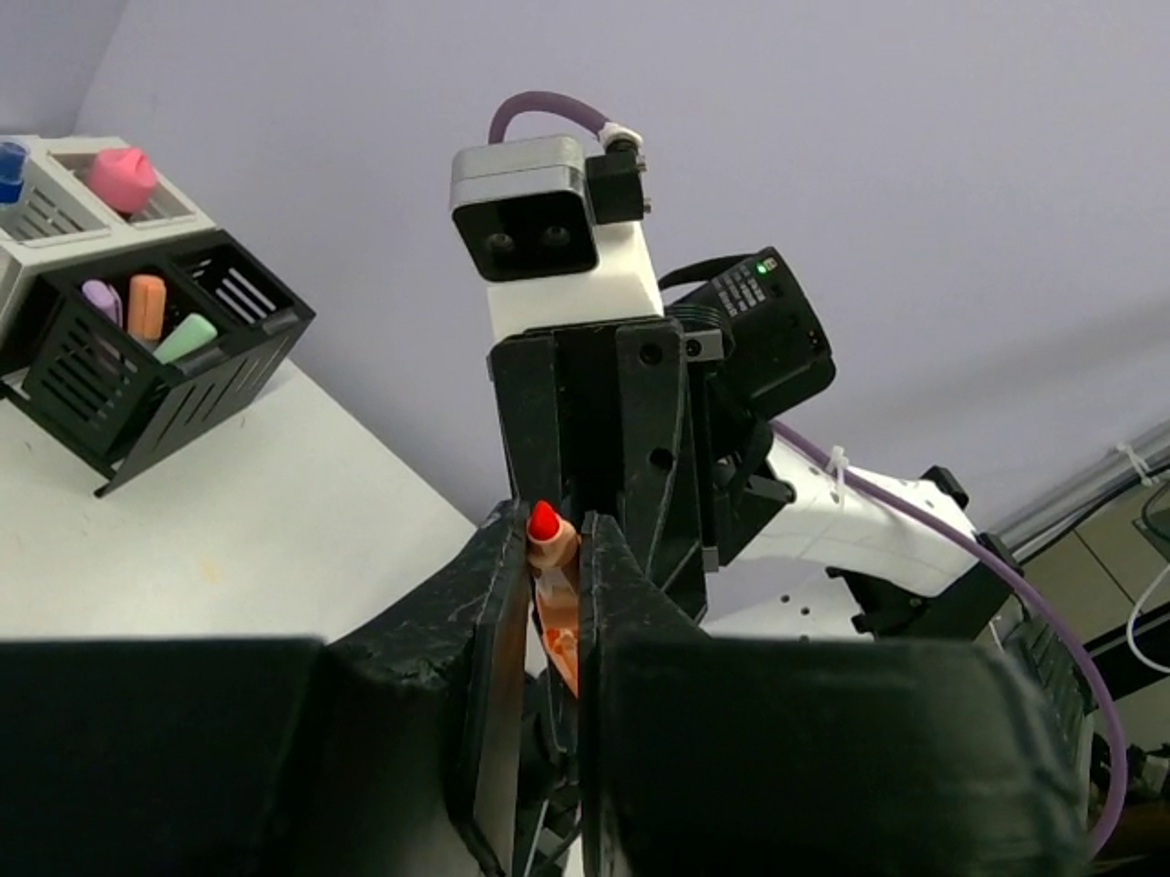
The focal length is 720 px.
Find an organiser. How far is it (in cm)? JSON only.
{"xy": [123, 410], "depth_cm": 49.5}
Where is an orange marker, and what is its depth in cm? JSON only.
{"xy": [554, 543], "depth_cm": 13.4}
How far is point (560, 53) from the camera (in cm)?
64.5
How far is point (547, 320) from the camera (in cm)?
25.0
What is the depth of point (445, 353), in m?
0.789
